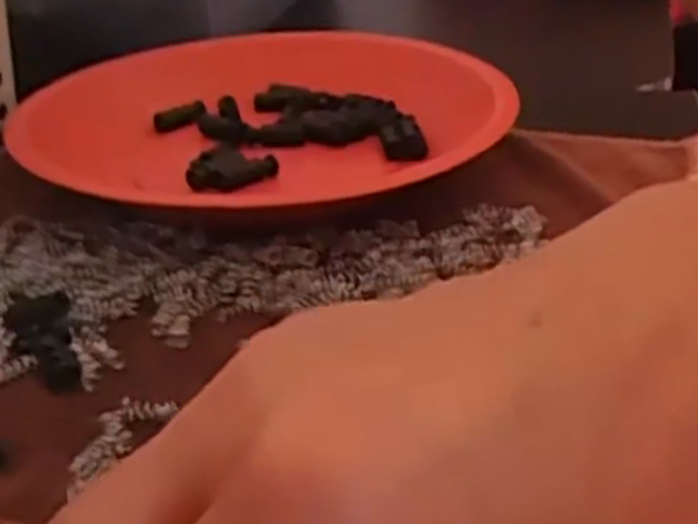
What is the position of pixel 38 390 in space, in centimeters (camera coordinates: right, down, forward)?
(-8.9, 3.7, 29.8)

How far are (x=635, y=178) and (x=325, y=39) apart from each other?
7.38 inches

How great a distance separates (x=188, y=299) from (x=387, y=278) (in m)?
0.064

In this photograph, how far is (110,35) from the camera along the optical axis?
2.034 ft

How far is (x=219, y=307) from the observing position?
33.0 centimetres

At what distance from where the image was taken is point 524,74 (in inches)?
40.51

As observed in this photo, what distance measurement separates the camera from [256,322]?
1.073 ft

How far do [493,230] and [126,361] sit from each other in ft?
0.436

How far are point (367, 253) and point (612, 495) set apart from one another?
207 mm

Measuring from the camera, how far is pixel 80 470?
0.262 meters

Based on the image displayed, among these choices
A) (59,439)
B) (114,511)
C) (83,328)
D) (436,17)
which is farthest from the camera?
(436,17)

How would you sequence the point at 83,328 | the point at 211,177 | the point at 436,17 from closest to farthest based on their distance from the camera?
the point at 83,328 < the point at 211,177 < the point at 436,17

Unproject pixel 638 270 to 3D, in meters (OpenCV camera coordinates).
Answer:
(0.048, 0.001, 0.173)

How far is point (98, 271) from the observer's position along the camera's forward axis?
35.2 cm

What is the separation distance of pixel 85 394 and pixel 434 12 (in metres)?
0.746

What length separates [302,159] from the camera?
0.442 meters

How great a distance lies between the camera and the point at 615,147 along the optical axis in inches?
16.48

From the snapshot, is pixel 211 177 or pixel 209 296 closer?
pixel 209 296

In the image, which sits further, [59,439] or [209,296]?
[209,296]

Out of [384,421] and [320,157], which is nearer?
[384,421]

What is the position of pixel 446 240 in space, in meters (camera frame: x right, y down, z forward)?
(0.033, -0.007, 0.356)

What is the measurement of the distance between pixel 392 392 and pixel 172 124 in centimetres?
35.0

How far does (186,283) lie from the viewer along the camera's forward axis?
337mm
